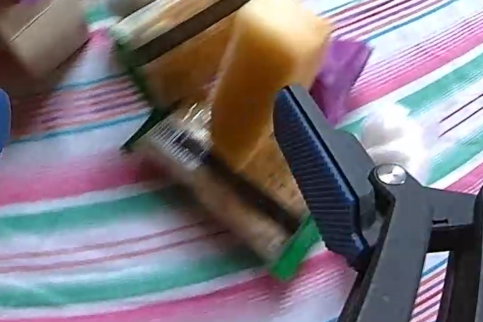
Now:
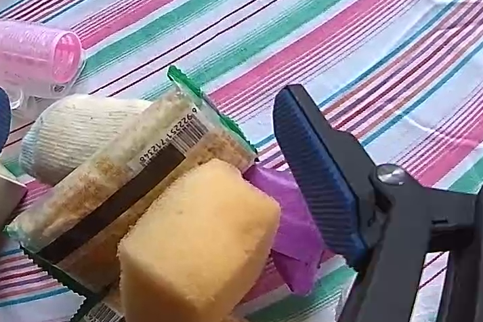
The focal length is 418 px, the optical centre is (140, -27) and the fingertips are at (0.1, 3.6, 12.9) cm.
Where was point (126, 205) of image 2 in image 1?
[214, 19]
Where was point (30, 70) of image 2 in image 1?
out of view
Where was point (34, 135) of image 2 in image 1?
out of view
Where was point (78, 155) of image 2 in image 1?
out of view
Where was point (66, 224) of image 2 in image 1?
[165, 27]
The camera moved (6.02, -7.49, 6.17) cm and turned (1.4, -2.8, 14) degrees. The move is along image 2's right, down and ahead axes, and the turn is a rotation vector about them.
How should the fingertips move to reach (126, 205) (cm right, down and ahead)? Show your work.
Same point in image 1: (214, 19)
Lens distortion: too large to triangulate
Estimated depth ≈ 14.9 cm
Right of the camera ≈ -0.5 cm
Down from the camera ≈ 9.3 cm
Offset = (right, down, depth) - fingertips = (-0.5, 9.3, 14.9) - (0.1, 3.6, 12.9) = (-0.6, 5.7, 2.0) cm
Is that point where the fingertips would close? no
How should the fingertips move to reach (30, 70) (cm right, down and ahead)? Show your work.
Same point in image 1: out of view, so can't triangulate
Estimated depth ≈ 24.1 cm
Right of the camera ≈ -6.6 cm
Down from the camera ≈ 5.8 cm
Offset = (right, down, depth) - fingertips = (-6.6, 5.8, 24.1) - (0.1, 3.6, 12.9) = (-6.7, 2.2, 11.2) cm
Is that point where the fingertips would close? no
